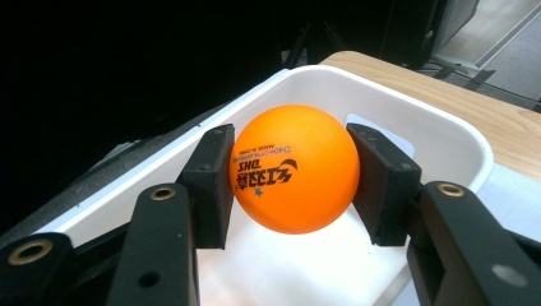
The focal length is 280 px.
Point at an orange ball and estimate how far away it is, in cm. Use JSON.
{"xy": [295, 166], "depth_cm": 7.7}
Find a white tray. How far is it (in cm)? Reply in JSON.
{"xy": [320, 268], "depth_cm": 17.5}
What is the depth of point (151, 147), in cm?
128.2
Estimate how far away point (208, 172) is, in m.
0.073
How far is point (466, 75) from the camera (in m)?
1.318
